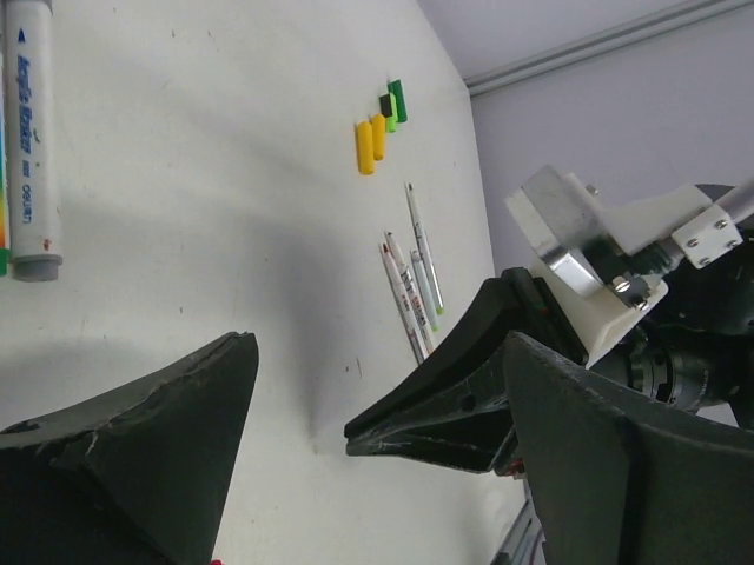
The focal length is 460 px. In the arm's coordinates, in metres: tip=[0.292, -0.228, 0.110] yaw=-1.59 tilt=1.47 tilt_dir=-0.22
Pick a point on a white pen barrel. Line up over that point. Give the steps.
White pen barrel: pixel (32, 179)
Where the gripper would land: (176, 376)
Error right in the image ~ -0.077 m
Error up in the image ~ 0.041 m
Image right, in the arm's axes = (cos(yaw), sin(yaw)) = (cos(-1.59), sin(-1.59)) = (-0.019, -1.000)
Image up, in the arm's axes = (-sin(yaw), cos(yaw)) = (1.000, -0.019)
Move = error right * image right + error up * image up = -0.077 * (-0.019, -1.000) + 0.041 * (1.000, -0.019) = (0.042, 0.076) m
Target = tip + move = (0.292, -0.228) + (0.042, 0.076) = (0.334, -0.152) m
Length of the move = sqrt(0.042**2 + 0.076**2) = 0.087 m
Already lined up (within 0.02 m)? 0.087 >= 0.02, so no
